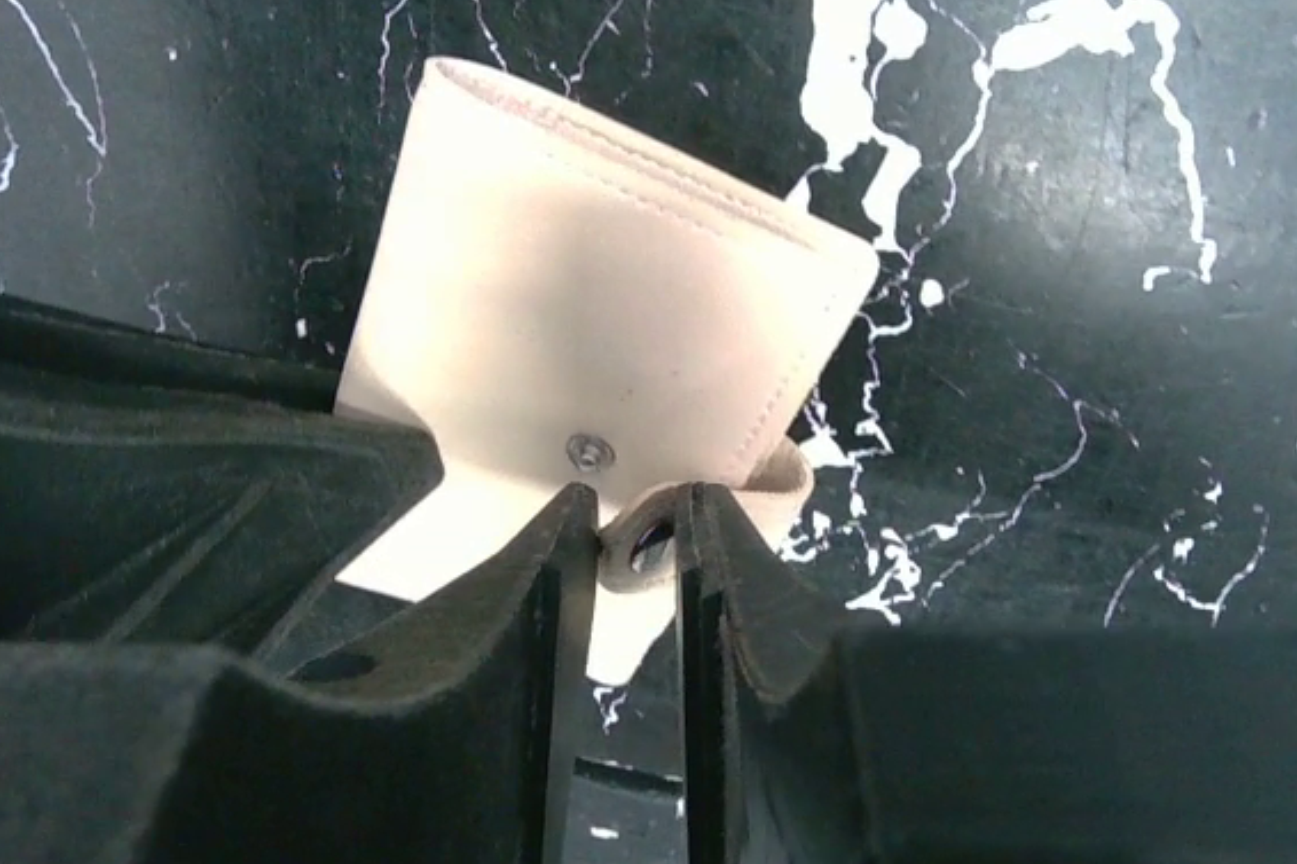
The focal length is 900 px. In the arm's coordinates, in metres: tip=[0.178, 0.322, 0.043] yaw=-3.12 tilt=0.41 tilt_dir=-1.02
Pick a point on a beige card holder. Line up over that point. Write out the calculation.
Beige card holder: pixel (594, 310)
Going straight down, the gripper lands at: (649, 466)
Gap right in the image: about -0.008 m
Gap up in the image: about 0.028 m
Image right, in the arm's axes = (cos(yaw), sin(yaw)) = (cos(-3.12), sin(-3.12)) = (-1.000, -0.022)
Image up, in the arm's axes = (-sin(yaw), cos(yaw)) = (0.022, -1.000)
Move = gap right * image right + gap up * image up = -0.008 * (-1.000, -0.022) + 0.028 * (0.022, -1.000) = (0.009, -0.028) m
New position = tip + move = (0.178, 0.322) + (0.009, -0.028) = (0.187, 0.294) m
Distance to move = sqrt(0.009^2 + (-0.028)^2) = 0.029 m
Already lined up (within 0.02 m)? 0.029 >= 0.02, so no
